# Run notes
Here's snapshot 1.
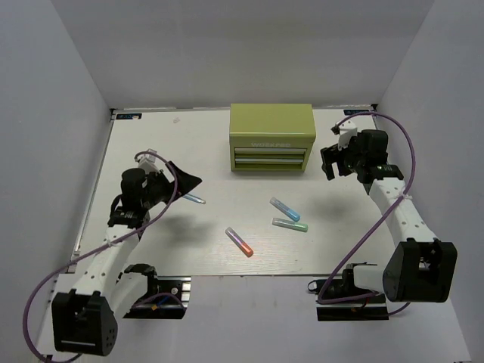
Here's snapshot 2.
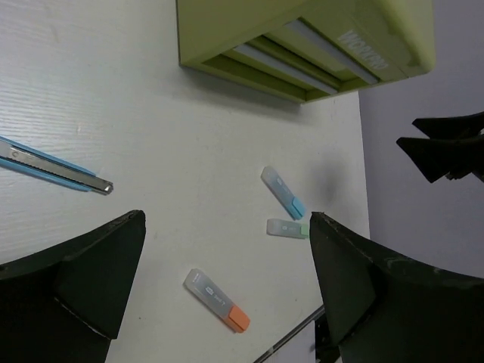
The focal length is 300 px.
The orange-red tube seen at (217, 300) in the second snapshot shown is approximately 2.6 centimetres in width.
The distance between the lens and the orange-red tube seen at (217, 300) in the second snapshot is 35.2 centimetres.
